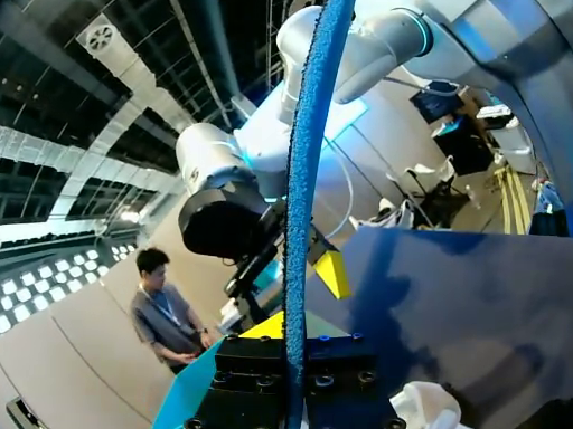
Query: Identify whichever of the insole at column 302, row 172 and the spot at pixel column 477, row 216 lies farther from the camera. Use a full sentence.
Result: In terms of distance to the camera, between the insole at column 302, row 172 and the spot at pixel column 477, row 216 the larger belongs to the spot at pixel column 477, row 216.
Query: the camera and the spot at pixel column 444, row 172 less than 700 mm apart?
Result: no
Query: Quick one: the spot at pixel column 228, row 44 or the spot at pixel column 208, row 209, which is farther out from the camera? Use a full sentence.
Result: Looking at the spot at pixel column 208, row 209 and the spot at pixel column 228, row 44, the one further back is the spot at pixel column 228, row 44.
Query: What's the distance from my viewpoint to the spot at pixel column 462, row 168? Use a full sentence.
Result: In this image, the depth of the spot at pixel column 462, row 168 is roughly 2020 mm.
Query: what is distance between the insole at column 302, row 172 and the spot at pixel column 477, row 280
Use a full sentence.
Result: The distance from the insole at column 302, row 172 to the spot at pixel column 477, row 280 is 426 mm.
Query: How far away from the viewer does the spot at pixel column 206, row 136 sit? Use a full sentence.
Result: The spot at pixel column 206, row 136 sits 345 mm from the camera.
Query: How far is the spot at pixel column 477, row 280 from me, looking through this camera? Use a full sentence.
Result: Looking through the camera, the spot at pixel column 477, row 280 is about 303 mm away.
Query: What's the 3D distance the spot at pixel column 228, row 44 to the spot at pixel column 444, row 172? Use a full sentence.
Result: Going straight from the spot at pixel column 228, row 44 to the spot at pixel column 444, row 172 covers 4999 mm.
